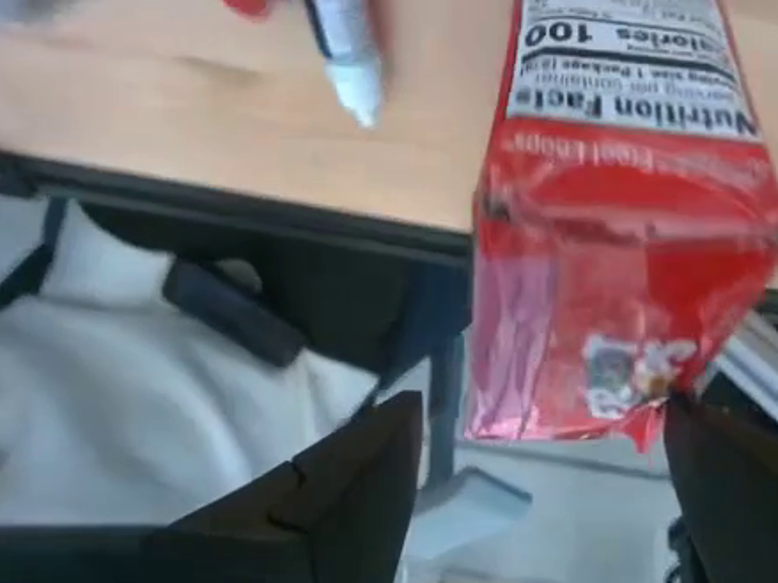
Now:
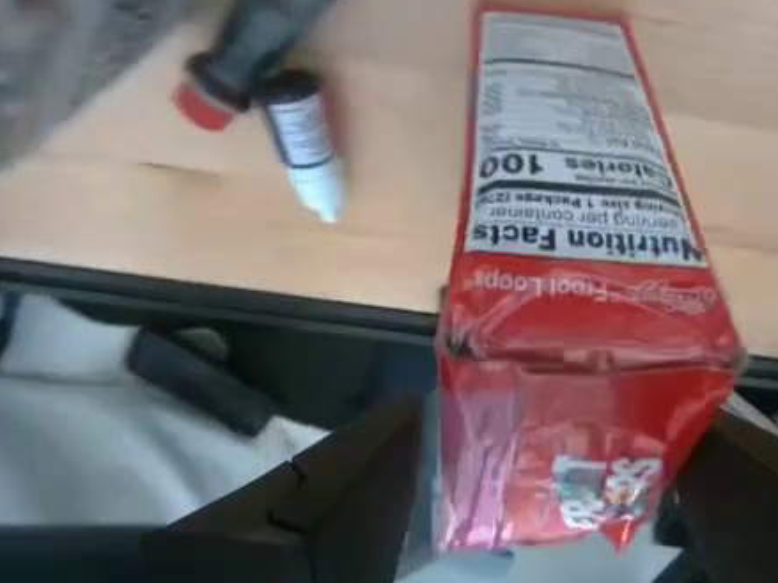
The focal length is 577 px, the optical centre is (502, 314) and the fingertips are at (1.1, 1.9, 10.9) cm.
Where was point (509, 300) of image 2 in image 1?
[551, 165]
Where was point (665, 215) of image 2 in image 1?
[720, 88]
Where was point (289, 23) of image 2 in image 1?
out of view
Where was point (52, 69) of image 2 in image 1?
out of view
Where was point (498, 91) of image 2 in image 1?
out of view
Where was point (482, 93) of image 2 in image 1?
out of view
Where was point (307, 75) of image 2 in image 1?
out of view
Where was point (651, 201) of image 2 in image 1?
[706, 73]
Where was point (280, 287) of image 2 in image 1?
[314, 199]
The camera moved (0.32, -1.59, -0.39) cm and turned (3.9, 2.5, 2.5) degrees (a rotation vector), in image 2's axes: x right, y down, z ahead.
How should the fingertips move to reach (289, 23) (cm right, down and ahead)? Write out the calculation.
In image 1: out of view, so can't triangulate
Depth by eye ≈ 14.7 cm
Right of the camera = (x - centre x) · depth / focal length = (289 - 502) · 14.7 / 577 = -5.4 cm
Down from the camera = (y - centre y) · depth / focal length = (23 - 314) · 14.7 / 577 = -7.4 cm
From the fingertips = (right, down, depth) - fingertips = (-5.4, -7.4, 14.7) - (1.1, 1.9, 10.9) = (-6.5, -9.3, 3.8) cm
Between the fingers? no
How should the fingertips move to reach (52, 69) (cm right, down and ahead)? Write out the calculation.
In image 1: out of view, so can't triangulate
Depth by eye ≈ 9.5 cm
Right of the camera = (x - centre x) · depth / focal length = (52 - 502) · 9.5 / 577 = -7.4 cm
Down from the camera = (y - centre y) · depth / focal length = (69 - 314) · 9.5 / 577 = -4.0 cm
From the fingertips = (right, down, depth) - fingertips = (-7.4, -4.0, 9.5) - (1.1, 1.9, 10.9) = (-8.5, -5.9, -1.4) cm
Between the fingers? no
